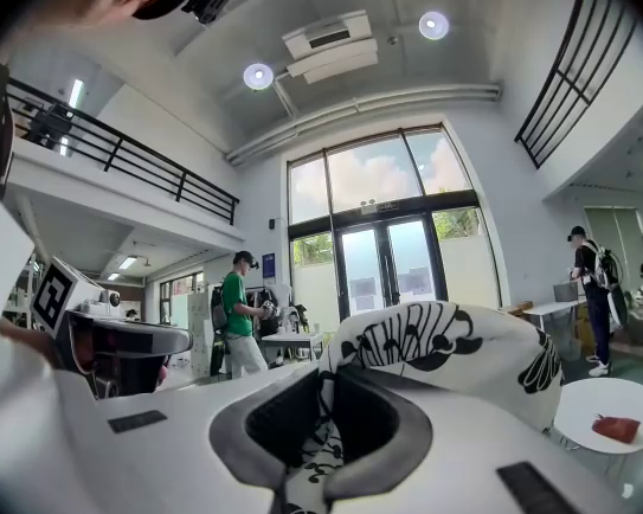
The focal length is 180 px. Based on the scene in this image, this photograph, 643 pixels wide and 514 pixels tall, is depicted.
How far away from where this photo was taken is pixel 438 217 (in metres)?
2.494

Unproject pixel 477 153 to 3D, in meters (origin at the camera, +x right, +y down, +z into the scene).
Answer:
(2.505, -1.774, 2.155)

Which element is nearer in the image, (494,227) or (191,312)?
(494,227)

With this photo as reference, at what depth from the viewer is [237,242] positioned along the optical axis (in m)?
3.342

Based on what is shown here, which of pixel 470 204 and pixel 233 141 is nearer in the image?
pixel 470 204

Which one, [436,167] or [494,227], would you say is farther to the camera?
[436,167]

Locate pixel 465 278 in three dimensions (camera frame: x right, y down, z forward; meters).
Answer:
(2.107, 0.277, 2.152)

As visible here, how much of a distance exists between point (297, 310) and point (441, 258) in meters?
2.301

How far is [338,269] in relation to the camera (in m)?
2.879

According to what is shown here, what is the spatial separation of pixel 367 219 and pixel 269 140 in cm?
270.9

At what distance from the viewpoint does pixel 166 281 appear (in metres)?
4.722

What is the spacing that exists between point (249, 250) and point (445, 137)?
4.390m

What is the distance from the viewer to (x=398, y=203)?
2.725m

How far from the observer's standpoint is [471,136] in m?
2.229

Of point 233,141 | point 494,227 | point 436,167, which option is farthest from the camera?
point 233,141

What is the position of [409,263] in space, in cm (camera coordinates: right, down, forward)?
(132.9, 8.2, 254.0)

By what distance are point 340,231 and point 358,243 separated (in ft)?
1.233

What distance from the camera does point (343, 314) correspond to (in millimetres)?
2689

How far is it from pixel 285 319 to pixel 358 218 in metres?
1.973

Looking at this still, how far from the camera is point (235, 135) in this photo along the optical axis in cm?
374.0

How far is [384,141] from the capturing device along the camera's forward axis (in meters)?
3.193

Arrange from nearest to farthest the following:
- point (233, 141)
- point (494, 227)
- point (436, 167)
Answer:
1. point (494, 227)
2. point (436, 167)
3. point (233, 141)

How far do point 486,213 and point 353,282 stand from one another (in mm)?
2357
